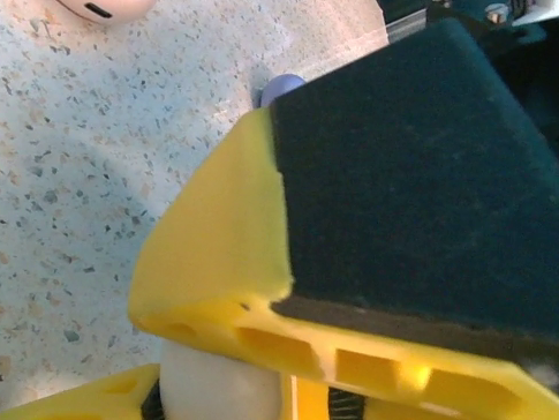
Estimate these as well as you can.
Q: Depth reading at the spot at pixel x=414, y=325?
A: 46 millimeters
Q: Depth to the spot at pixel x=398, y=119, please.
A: 62 millimeters
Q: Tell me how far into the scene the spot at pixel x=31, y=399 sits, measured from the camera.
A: 93 millimeters
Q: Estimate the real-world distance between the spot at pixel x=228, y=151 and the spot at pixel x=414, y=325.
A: 37 millimeters
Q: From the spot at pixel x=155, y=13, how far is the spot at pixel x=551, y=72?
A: 139 millimeters
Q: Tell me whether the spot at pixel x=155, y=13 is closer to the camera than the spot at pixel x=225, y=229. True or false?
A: false
